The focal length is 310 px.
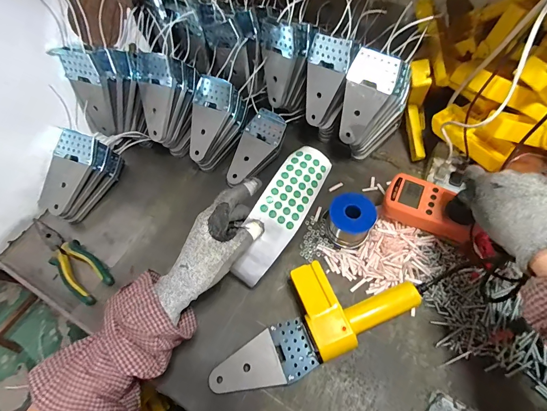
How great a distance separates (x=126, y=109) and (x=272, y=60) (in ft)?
0.844

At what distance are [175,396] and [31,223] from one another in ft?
1.249

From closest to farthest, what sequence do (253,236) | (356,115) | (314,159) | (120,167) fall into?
(253,236)
(314,159)
(356,115)
(120,167)

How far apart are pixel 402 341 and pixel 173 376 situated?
0.305 metres

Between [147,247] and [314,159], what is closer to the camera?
[314,159]

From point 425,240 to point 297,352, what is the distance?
245 millimetres

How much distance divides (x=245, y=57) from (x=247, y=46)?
1.7cm

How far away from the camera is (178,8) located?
0.493 meters

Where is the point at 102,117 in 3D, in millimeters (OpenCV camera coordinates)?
(-278, -143, 499)

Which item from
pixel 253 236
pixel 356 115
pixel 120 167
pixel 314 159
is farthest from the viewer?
pixel 120 167

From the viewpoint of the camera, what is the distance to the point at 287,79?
19.83 inches

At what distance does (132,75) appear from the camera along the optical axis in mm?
489

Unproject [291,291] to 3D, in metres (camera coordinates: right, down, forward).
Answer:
(0.026, 0.126, 0.449)

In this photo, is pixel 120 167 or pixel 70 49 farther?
pixel 120 167

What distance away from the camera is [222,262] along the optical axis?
1.108 feet

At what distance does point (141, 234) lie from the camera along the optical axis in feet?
1.642

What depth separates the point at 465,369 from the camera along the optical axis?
0.388 metres

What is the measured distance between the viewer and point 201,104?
20.76 inches

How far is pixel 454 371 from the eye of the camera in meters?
0.388

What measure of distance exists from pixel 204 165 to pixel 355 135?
26.2 cm

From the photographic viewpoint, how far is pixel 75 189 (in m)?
0.493

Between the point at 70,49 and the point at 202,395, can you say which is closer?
the point at 202,395

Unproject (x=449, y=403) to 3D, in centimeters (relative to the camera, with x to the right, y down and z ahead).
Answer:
(21.3, 24.0, 37.0)
